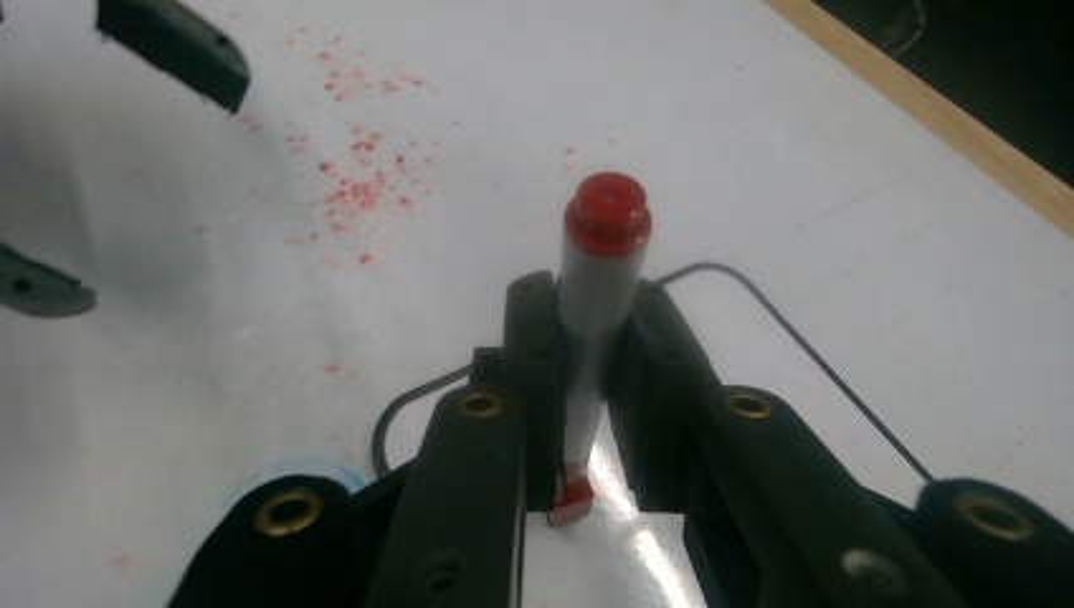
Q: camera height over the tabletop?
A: It's 165 mm up.
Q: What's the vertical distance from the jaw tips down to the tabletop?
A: The drop is 72 mm.
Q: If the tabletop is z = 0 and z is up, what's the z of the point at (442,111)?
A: It's 0 mm up.
